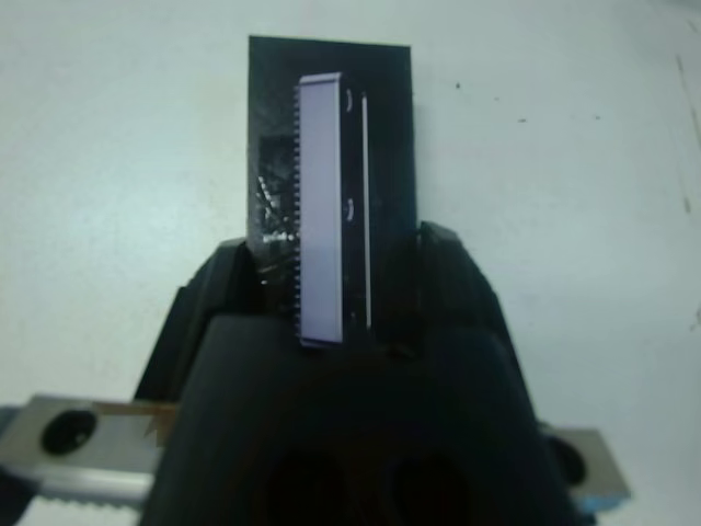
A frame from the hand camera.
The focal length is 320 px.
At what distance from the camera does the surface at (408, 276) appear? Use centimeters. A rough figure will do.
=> Around 10 cm.
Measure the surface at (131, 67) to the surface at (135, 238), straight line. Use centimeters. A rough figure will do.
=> Around 7 cm, point to point.
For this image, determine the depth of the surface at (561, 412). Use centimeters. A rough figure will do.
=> Maybe 12 cm.
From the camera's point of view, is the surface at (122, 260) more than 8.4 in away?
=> No.
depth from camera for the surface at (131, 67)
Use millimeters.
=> About 128 mm.
